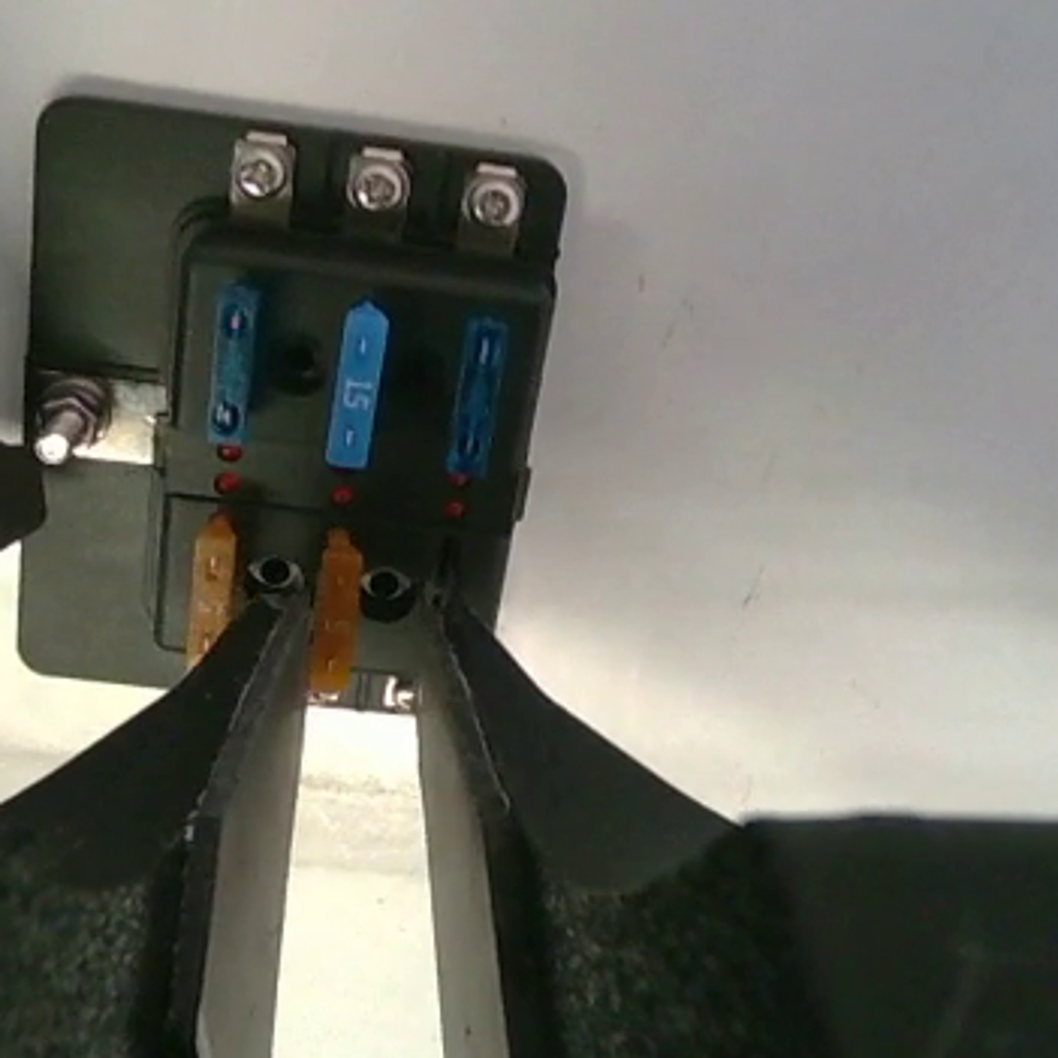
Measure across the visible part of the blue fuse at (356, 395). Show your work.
True size ≈ 2.2 cm
Edges: (346, 469), (369, 302)
Size in pixels = √((369 − 346)² + (469 − 302)²) = 169 px
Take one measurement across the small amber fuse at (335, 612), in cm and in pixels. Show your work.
True size ≈ 2.4 cm
Edges: (327, 697), (343, 532)
Size in pixels = √((343 − 327)² + (697 − 532)²) = 166 px
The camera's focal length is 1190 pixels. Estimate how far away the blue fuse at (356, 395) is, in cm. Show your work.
Depth = focal length × true size / size in pixels = 1190 × 2.2 / 169 = 15.5 cm
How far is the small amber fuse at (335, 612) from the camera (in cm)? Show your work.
Depth = focal length × true size / size in pixels = 1190 × 2.4 / 166 = 17.2 cm
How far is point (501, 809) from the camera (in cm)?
8.0
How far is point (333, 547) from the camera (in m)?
0.159
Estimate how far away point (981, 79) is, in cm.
15.5
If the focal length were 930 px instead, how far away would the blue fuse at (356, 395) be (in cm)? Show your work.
Depth = focal length × true size / size in pixels = 930 × 2.2 / 169 = 12.1 cm
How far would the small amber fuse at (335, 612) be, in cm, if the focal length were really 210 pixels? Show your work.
Depth = focal length × true size / size in pixels = 210 × 2.4 / 166 = 3.0 cm
